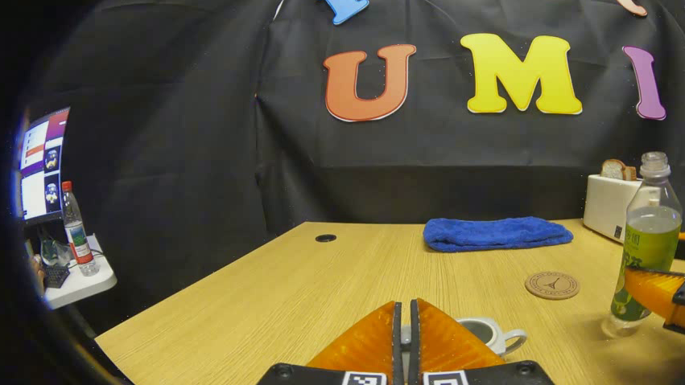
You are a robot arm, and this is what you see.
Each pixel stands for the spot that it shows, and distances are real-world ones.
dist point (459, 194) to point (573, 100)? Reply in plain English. The distance from point (459, 194) to point (573, 100) is 45 cm.
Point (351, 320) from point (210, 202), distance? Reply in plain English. The distance separating point (351, 320) and point (210, 202) is roughly 65 cm.
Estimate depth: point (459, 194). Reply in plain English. From the viewpoint of this photo, point (459, 194) is 62 cm away.
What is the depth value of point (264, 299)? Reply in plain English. Point (264, 299) has a depth from the camera of 35 cm.
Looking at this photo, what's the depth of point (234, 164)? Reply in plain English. Measured from the camera, point (234, 164) is 80 cm away.
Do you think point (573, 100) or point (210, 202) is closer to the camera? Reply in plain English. Of point (573, 100) and point (210, 202), the camera is closer to point (573, 100).
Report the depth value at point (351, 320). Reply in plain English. The camera is separated from point (351, 320) by 28 cm.
